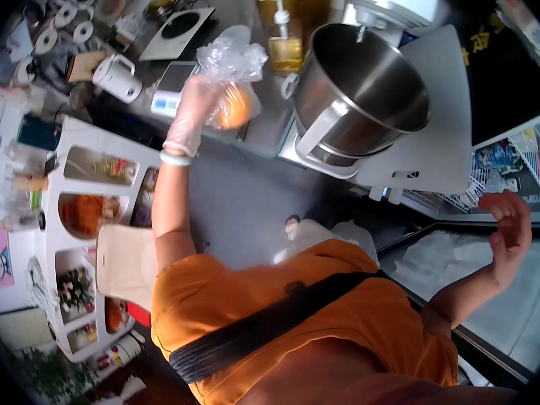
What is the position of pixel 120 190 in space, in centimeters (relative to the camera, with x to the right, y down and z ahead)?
(-104.5, -7.0, 117.1)

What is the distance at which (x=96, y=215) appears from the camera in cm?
95.4

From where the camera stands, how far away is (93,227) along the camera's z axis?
0.943 metres

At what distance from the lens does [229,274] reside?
0.233 metres

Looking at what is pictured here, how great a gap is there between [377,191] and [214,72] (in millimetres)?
534

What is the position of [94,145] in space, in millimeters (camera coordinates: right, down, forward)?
(-826, -255, 686)

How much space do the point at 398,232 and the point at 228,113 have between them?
1.476m

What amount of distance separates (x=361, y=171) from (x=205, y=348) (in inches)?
22.56

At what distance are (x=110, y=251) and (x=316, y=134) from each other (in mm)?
1321

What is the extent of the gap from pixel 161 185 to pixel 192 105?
0.143m

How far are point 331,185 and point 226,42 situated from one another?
1.254 m

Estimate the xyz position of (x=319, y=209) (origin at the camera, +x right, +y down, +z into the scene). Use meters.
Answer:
(0.353, 0.054, 1.466)

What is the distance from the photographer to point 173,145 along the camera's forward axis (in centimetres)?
28.8

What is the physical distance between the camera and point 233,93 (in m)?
0.321

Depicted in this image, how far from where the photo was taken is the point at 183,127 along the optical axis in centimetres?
28.2

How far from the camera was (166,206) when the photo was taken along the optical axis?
0.327 metres

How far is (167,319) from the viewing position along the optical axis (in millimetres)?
156

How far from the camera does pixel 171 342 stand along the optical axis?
0.143 meters
